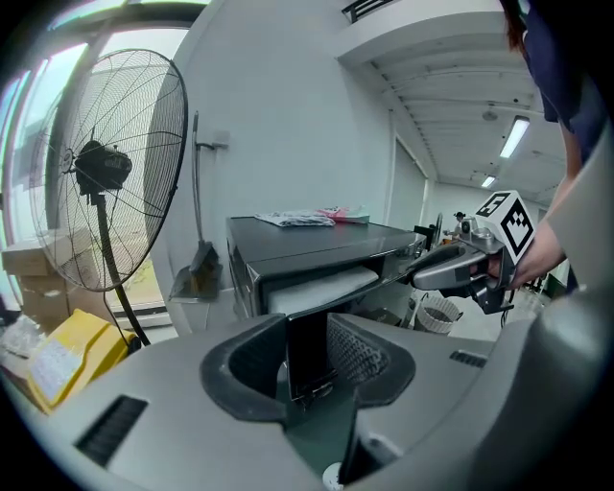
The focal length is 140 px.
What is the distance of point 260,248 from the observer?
8.04 inches

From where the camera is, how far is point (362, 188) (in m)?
1.452

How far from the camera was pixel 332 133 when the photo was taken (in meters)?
1.028

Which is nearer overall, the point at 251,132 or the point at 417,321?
the point at 251,132

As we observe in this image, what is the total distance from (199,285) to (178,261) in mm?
248

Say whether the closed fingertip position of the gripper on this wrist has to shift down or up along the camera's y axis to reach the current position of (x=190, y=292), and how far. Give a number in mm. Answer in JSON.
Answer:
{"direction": "down", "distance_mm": 160}

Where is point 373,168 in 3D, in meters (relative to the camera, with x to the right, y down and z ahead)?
(0.793, -0.886, 1.517)

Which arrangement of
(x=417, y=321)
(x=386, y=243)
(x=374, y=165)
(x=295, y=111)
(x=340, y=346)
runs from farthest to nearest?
(x=374, y=165) → (x=417, y=321) → (x=295, y=111) → (x=386, y=243) → (x=340, y=346)

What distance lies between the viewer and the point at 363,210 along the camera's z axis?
0.573 m

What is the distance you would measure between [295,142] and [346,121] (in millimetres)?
679

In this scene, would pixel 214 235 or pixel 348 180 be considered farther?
pixel 348 180

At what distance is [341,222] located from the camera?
0.557 metres

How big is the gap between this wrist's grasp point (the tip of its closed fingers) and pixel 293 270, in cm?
5.4

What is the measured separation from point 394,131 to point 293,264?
2.573 m

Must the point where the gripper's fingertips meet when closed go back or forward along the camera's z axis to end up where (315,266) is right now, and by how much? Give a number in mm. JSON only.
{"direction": "forward", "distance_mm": 53}

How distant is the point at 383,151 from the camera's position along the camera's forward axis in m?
1.587

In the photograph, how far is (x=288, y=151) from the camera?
0.849 meters

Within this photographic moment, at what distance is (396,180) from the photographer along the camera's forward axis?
85.96 inches

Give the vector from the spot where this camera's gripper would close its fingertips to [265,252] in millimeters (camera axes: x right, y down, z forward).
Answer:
(-64, -40, 82)

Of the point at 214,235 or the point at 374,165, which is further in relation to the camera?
the point at 374,165

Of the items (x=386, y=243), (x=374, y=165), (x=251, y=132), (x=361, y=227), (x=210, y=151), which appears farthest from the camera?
(x=374, y=165)

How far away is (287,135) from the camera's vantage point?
813mm

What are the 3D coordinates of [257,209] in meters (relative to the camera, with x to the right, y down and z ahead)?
(-0.294, -0.200, 0.830)

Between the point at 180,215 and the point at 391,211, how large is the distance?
2.730 meters

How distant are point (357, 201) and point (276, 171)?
3.096ft

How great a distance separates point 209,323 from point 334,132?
1570 mm

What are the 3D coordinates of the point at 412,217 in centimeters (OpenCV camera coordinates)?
(273.8, -66.9, 325.9)
